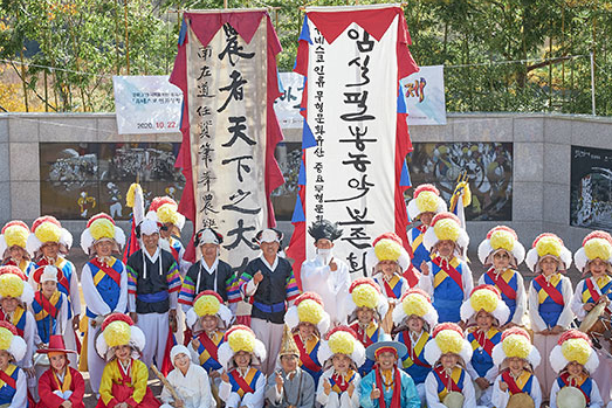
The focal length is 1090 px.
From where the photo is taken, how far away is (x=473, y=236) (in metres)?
15.6

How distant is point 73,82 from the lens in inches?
678

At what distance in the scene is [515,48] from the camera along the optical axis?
17570 mm

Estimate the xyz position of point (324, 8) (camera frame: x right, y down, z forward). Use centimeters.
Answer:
(20, -207, 1152)

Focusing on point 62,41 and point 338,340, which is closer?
point 338,340

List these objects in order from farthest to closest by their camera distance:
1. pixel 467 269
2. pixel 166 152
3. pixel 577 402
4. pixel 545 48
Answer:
pixel 545 48 > pixel 166 152 > pixel 467 269 > pixel 577 402

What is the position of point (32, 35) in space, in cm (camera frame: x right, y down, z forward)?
(-433, -267, 1703)

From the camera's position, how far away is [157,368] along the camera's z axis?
404 inches

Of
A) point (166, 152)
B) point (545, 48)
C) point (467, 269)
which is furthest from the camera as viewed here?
point (545, 48)

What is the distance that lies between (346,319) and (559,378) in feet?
6.82

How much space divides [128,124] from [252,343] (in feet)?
22.6

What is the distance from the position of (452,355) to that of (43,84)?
1049cm

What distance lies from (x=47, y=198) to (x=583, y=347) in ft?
29.3

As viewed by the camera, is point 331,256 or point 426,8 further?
point 426,8

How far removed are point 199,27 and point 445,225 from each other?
3380mm

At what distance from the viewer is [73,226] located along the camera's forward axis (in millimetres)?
15329

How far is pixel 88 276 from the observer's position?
32.6ft

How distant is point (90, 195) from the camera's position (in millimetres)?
15359

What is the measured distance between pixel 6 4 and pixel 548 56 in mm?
8648

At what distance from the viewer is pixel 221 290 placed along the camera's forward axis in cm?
999

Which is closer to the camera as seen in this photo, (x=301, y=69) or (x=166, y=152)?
(x=301, y=69)

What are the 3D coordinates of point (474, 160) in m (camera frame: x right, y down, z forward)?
(2.36, -0.61, 15.45)

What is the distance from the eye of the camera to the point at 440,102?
15133 millimetres
